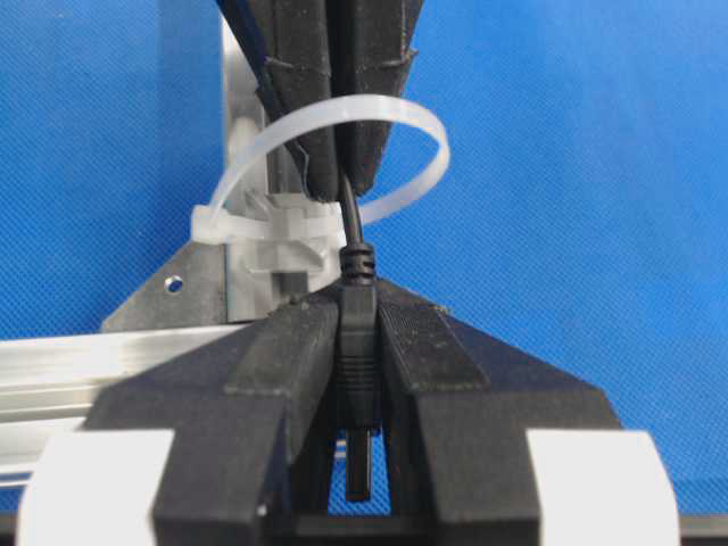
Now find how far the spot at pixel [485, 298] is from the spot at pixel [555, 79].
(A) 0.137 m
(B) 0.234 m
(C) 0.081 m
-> (C) 0.081 m
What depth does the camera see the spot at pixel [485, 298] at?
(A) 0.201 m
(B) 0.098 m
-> (A) 0.201 m
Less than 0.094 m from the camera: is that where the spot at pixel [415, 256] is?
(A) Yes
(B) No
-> (B) No
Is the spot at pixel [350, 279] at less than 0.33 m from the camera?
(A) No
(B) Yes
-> (B) Yes
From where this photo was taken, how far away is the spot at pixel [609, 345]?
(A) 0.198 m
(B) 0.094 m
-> (A) 0.198 m
